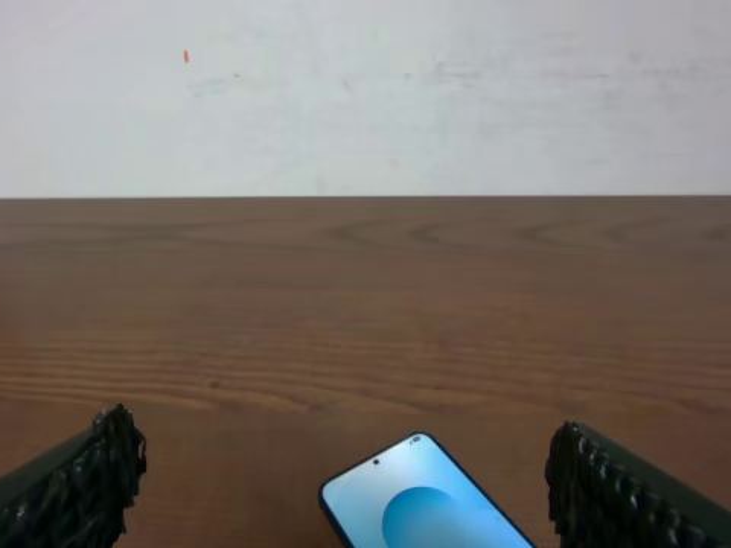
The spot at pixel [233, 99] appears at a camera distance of 21.9 inches.
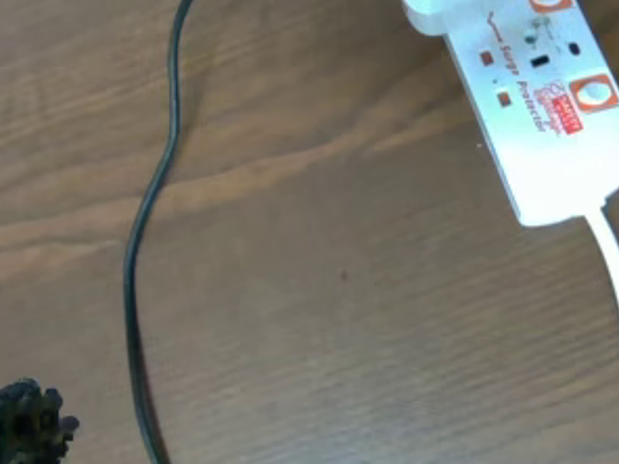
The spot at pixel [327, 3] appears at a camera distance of 14.4 inches.
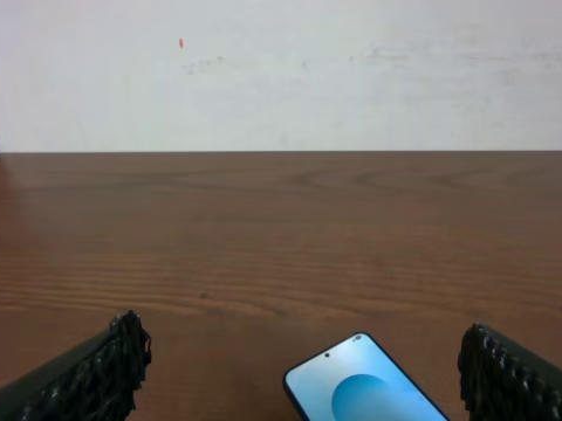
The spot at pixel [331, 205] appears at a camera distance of 18.5 inches.
